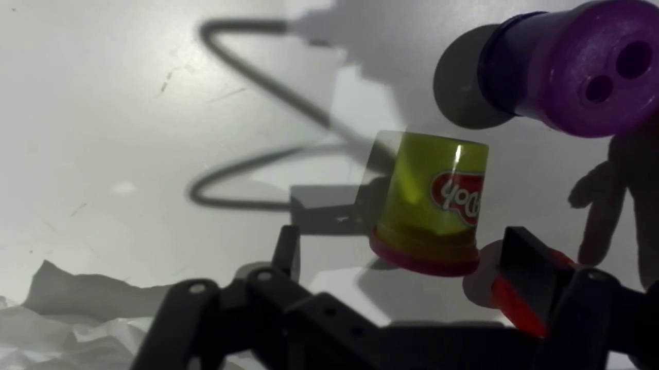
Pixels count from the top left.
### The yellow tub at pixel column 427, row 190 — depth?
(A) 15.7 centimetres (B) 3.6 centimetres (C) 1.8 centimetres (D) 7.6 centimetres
(A)

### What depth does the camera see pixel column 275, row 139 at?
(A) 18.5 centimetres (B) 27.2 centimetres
(A)

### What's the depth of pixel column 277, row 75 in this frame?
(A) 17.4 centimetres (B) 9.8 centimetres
(A)

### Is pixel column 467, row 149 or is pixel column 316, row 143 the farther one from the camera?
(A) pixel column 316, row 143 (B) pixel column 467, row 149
(A)

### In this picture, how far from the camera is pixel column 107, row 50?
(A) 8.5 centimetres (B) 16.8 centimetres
(B)

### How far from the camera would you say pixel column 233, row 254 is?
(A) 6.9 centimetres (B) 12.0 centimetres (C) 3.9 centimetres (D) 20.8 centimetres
(D)

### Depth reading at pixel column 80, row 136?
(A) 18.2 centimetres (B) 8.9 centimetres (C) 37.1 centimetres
(A)

